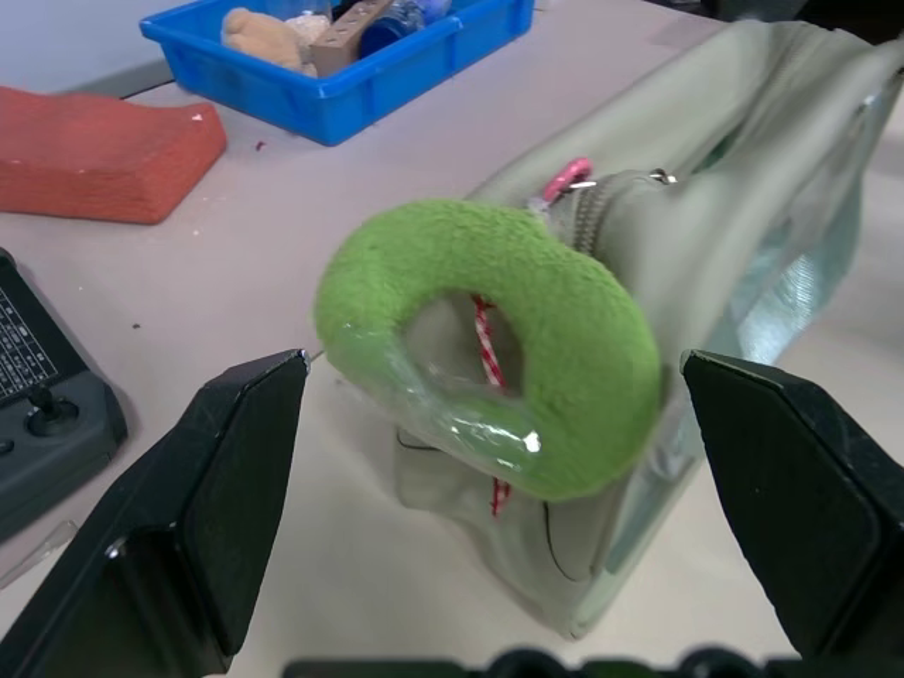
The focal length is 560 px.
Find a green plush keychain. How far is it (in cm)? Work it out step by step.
Pixel: (562, 438)
Opposite edges: (350, 236), (643, 446)
Size in the image = √((643 - 350)² + (446 - 236)²) = 360 px
Real size ≈ 7.6 cm
Depth = focal length · real size / size in the image = 560 · 7.6 / 360 = 11.8 cm
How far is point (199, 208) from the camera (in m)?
0.415
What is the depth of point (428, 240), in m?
0.119
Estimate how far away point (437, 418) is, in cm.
11.6
